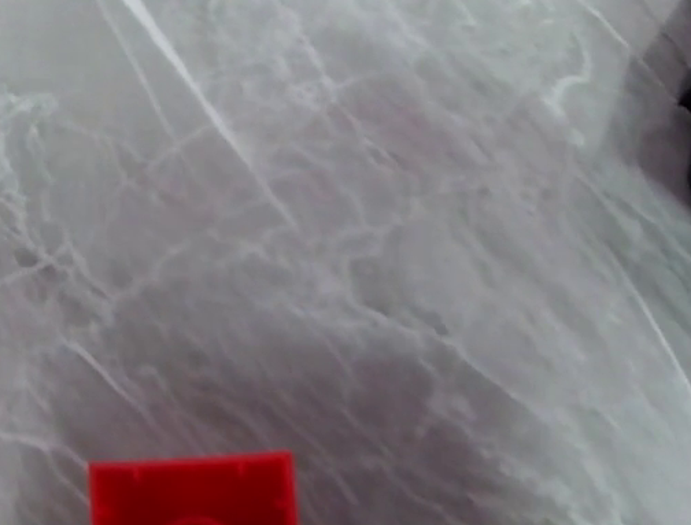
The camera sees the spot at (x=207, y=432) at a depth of 4.1 inches.
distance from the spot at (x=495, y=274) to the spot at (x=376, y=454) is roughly 1.9 inches
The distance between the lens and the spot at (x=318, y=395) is 4.3 inches.
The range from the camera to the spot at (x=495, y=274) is 4.9 inches.
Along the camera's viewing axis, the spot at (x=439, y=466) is 4.2 inches out.
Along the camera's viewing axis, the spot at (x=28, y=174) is 4.6 inches out.
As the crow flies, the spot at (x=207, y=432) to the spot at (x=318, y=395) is 0.9 inches.
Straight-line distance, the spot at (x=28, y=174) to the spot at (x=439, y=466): 4.4 inches.
